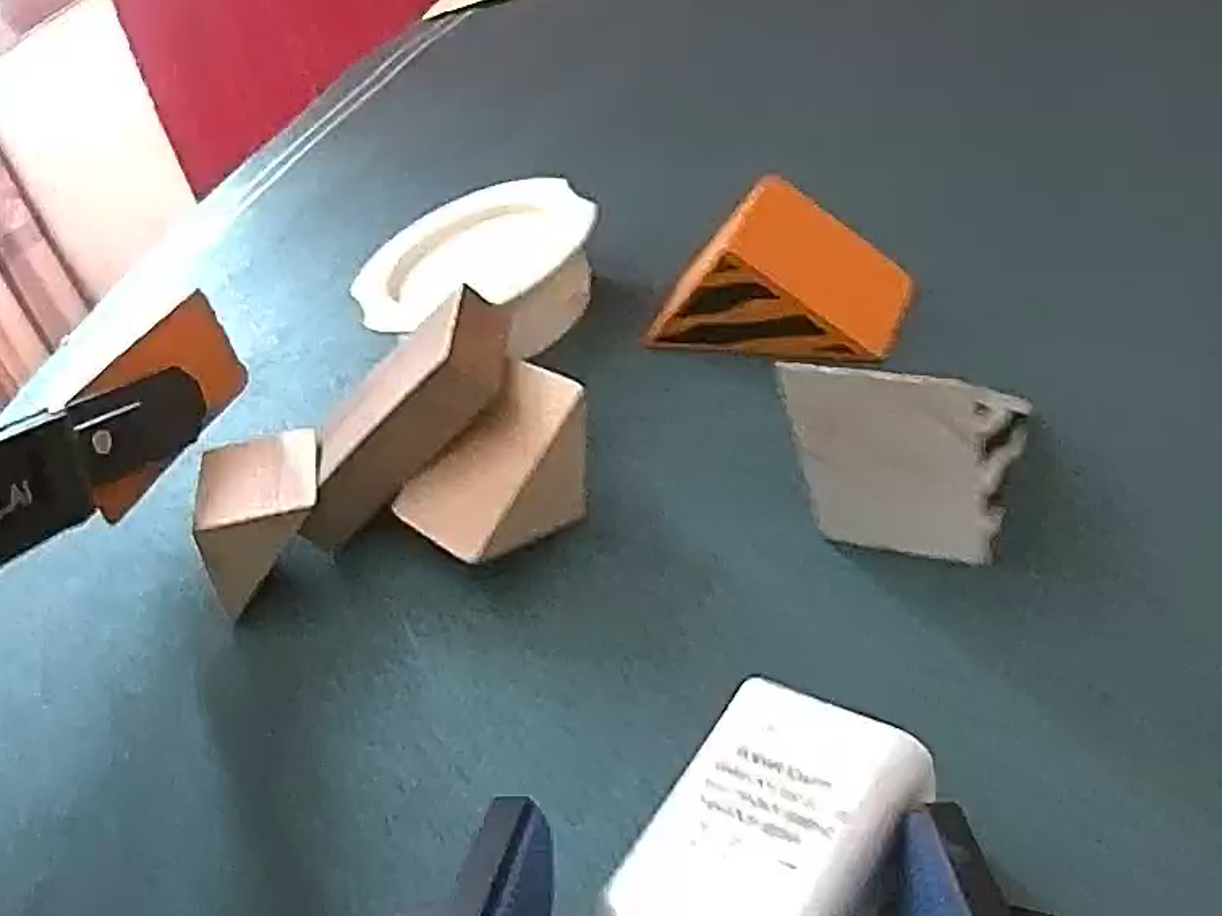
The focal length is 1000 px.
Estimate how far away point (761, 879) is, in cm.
11.4
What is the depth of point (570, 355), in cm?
23.5
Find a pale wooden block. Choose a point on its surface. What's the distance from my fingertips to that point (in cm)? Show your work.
Where the fingertips would meet: at (723, 838), depth ≈ 12.9 cm
Pale wooden block: at (908, 457), depth ≈ 15.2 cm
Forward = object depth - fingertip depth = 15.2 - 12.9 = 2.3 cm
Right of the fingertips ≈ 2.9 cm
Down from the fingertips ≈ -5.3 cm
Distance = √(forward² + right² + down²) = √(2.3² + 2.9² + (-5.3)²) = 6.5 cm
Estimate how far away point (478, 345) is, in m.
0.186
